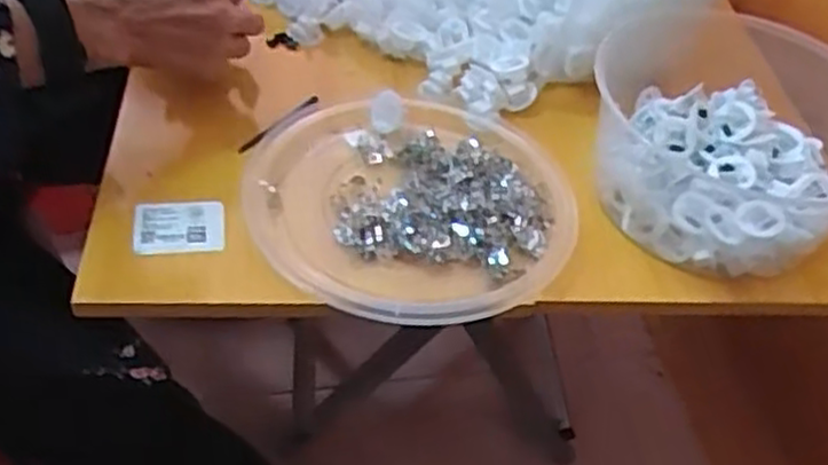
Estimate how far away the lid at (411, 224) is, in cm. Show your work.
Opposite edges: (241, 175), (572, 250)
Physical size ≈ 24.9 cm
Apparent size = √((572 − 241)² + (250 − 175)²) = 339 px
Focal length ≈ 820 px
Depth = focal length × physical size ÷ apparent size = 820 × 24.9 ÷ 339 = 60.2 cm
